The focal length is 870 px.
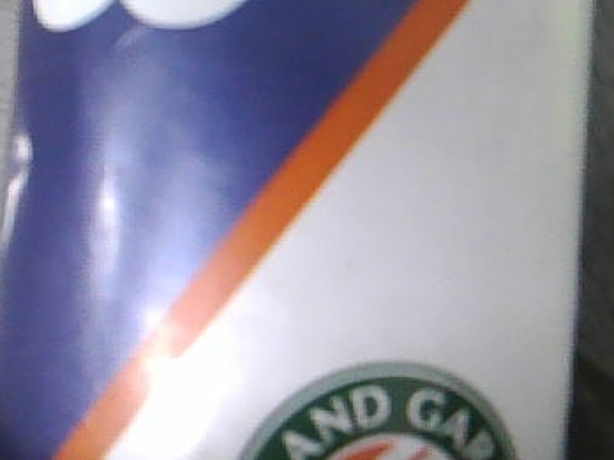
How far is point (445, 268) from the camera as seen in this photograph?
79 mm

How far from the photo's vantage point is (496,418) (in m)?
0.082

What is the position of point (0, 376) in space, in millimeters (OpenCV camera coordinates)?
(-29, 14, 82)

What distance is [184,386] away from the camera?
0.075 m

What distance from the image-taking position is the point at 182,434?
0.074 metres

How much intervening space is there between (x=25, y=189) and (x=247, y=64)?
2.5 cm

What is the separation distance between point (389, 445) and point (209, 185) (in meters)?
0.027

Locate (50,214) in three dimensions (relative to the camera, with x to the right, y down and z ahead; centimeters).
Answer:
(-2.4, -0.1, 7.9)

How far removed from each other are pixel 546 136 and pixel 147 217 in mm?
39

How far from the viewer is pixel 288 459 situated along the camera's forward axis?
75mm

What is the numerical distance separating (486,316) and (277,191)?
2.2 cm

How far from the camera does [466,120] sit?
7.8 cm

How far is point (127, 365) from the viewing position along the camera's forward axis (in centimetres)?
7.5

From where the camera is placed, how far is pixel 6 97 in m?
0.180

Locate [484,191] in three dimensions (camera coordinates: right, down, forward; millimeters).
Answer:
(16, -4, 80)

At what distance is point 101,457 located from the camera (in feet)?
0.247
